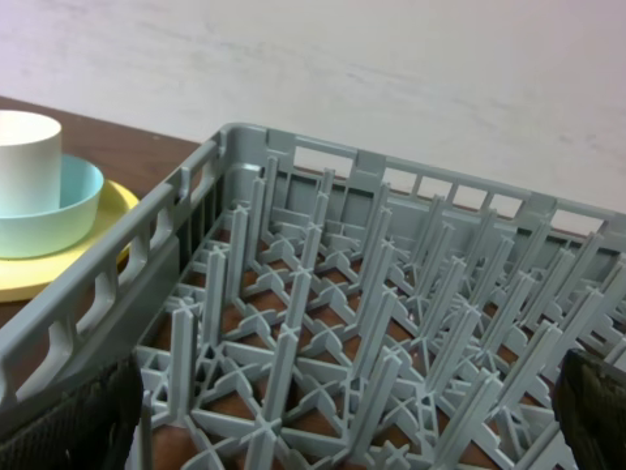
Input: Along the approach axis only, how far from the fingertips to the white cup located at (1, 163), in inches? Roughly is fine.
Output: Estimated 9in.
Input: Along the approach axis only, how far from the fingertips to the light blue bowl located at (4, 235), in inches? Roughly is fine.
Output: Estimated 8in.
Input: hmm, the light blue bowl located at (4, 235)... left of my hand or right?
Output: Left!
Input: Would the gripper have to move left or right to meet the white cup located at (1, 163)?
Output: From what I can see, left.
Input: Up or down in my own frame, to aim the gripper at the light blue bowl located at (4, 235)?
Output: Move the gripper down.
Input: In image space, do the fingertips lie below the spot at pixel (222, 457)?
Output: No.
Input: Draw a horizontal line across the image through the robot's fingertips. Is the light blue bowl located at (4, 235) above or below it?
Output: In the image, the light blue bowl located at (4, 235) is above the robot's fingertips.
